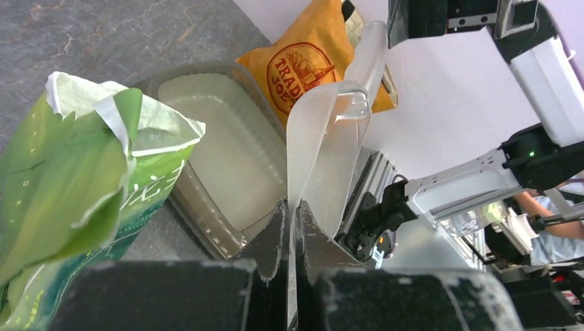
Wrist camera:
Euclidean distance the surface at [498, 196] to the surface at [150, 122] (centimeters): 60
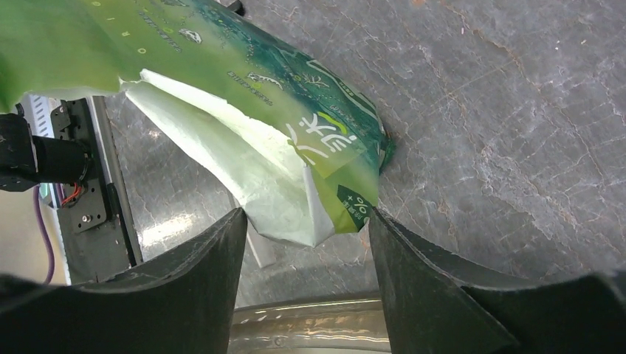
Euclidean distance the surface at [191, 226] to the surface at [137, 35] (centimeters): 31
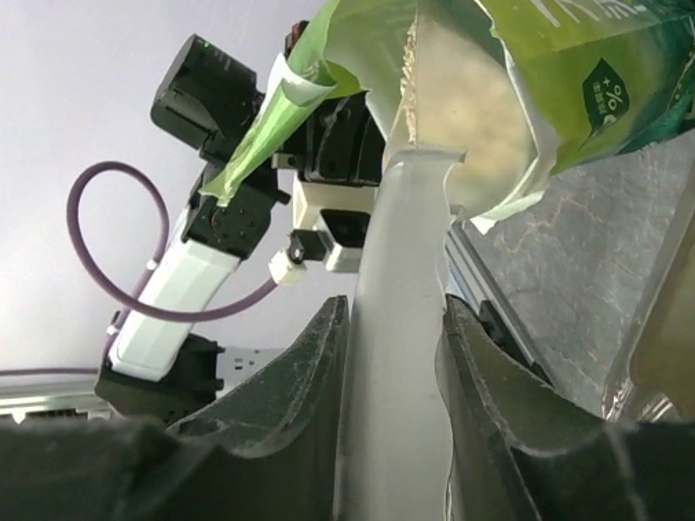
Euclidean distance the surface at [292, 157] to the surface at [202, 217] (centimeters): 13
